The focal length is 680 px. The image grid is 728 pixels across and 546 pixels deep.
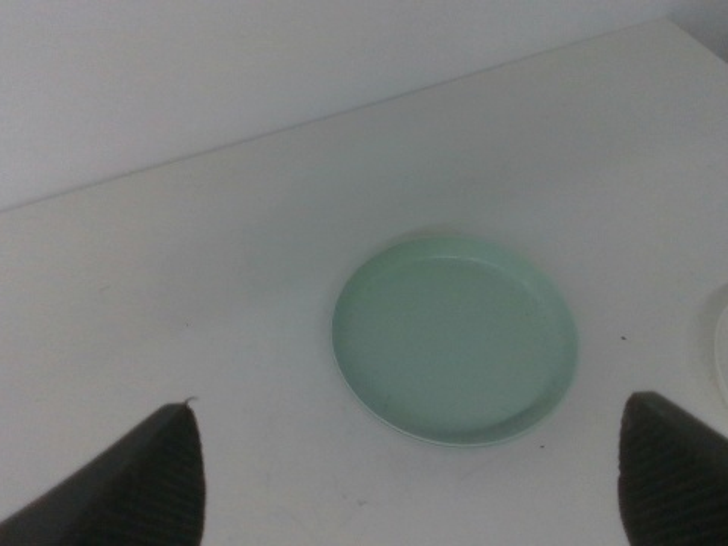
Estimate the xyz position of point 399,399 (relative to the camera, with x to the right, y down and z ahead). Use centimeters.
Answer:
(2.6, 9.2, 49.4)

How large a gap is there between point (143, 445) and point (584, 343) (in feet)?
1.57

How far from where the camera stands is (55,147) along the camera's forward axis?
1.915ft

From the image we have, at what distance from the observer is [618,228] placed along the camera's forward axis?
2.000 ft

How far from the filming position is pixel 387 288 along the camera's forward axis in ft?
1.83

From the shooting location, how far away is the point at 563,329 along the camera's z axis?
0.53 meters

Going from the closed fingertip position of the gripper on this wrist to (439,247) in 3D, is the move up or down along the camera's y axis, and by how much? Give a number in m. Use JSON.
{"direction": "up", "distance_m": 0.050}

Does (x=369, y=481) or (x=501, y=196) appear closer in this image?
(x=369, y=481)

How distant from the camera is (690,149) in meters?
0.68

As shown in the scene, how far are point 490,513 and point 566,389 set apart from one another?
104mm

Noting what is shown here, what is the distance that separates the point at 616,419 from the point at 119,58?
469 millimetres

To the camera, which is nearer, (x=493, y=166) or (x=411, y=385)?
(x=411, y=385)

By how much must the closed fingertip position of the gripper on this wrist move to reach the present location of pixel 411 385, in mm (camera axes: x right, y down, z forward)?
(26, 54, 383)

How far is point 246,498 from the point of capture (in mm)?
454

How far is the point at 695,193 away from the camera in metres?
0.64

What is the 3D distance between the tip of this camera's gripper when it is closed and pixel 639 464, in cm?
3.6

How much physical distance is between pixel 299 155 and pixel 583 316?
302 millimetres

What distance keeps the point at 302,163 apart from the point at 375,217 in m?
0.10

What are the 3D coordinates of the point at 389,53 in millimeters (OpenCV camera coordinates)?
(25, -215, 675)

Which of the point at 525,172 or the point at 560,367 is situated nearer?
the point at 560,367

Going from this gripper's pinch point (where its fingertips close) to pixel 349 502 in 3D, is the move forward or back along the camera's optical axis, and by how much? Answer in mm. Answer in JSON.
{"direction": "forward", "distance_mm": 335}

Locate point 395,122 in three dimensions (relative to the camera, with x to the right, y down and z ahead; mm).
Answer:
(32, -153, 694)

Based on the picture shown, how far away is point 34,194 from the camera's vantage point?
1.999 feet

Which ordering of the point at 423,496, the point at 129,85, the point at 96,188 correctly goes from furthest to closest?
the point at 96,188 > the point at 129,85 > the point at 423,496

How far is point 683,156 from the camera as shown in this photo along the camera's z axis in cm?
67.0

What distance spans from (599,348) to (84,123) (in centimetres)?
45.6

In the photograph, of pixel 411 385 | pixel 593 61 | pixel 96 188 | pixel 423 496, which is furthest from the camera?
pixel 593 61
